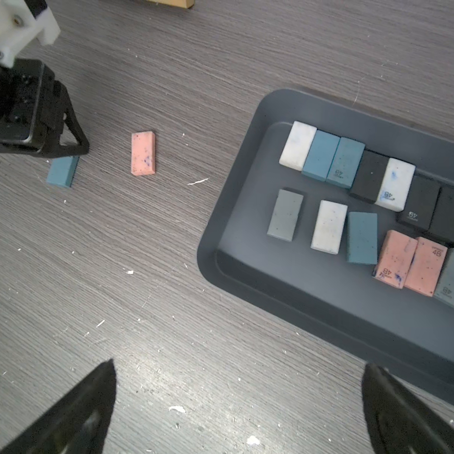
Query: how far from the small light-blue rectangular rubber eraser at (325, 144) are the gripper tips right now
Result: Approx. 22 centimeters.
Query: how far from the white eraser at (332, 212) are the gripper tips right now
Result: Approx. 18 centimeters.
Query: how far from the pink eraser at (143, 139) are the gripper tips right now
Result: Approx. 27 centimeters.
